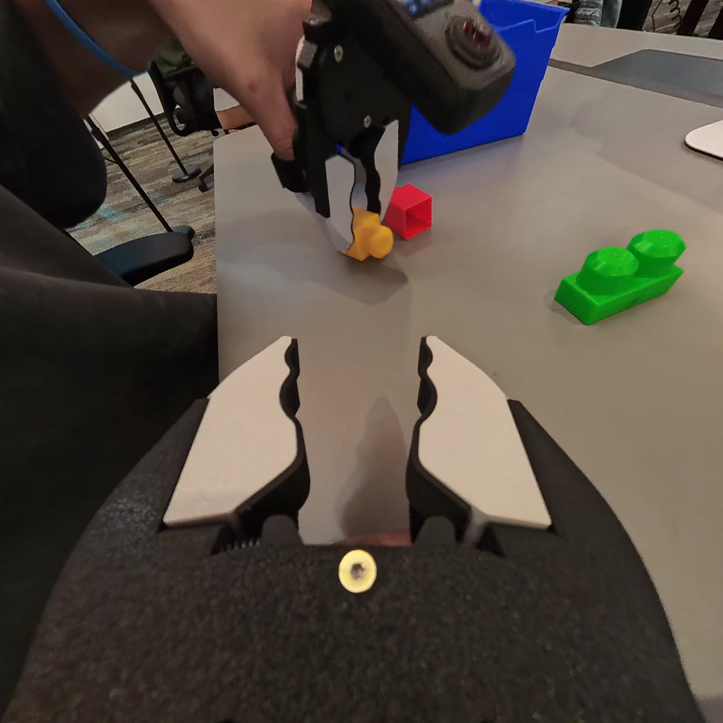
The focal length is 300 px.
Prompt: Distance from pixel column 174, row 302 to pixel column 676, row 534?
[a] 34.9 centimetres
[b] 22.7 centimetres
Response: a

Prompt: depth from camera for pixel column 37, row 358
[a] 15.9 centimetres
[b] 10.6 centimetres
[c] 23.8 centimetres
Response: a

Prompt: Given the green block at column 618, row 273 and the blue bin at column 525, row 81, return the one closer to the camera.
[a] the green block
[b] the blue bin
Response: a

